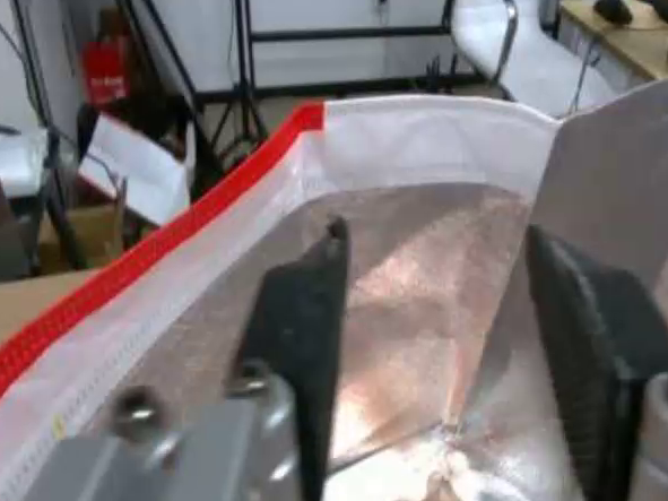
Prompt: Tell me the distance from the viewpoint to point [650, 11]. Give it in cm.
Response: 138.7 centimeters or so.

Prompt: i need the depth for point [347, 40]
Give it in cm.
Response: Point [347, 40] sits about 285.8 centimeters away.

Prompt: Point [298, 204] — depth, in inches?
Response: I'd say 7.6 inches.

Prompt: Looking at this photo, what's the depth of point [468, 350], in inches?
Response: 11.5 inches, roughly.

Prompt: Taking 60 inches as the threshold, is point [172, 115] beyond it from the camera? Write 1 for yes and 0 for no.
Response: 1

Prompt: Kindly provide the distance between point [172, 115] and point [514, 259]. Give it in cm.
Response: Roughly 230.2 centimeters in a straight line.

